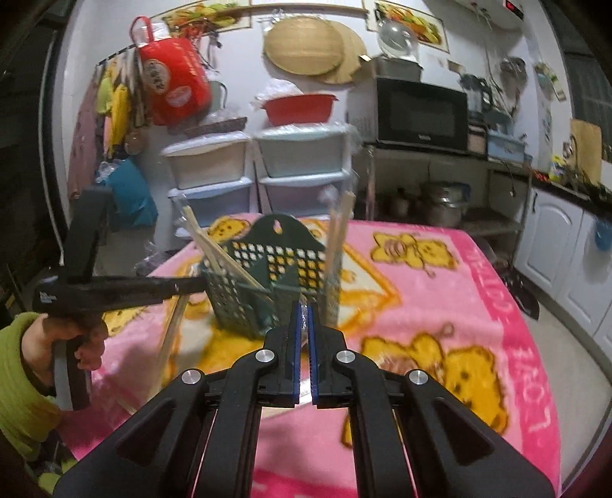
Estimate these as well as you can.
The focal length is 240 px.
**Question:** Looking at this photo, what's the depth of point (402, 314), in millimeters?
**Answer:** Around 330 mm

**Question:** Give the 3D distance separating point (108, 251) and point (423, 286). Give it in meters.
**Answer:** Around 1.572 m

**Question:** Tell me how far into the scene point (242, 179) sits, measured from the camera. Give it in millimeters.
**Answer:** Around 814 mm

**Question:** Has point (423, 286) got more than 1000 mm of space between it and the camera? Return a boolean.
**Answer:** False

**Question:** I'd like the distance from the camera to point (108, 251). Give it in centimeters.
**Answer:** Around 107.0 cm

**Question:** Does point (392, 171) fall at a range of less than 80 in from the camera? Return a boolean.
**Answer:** True

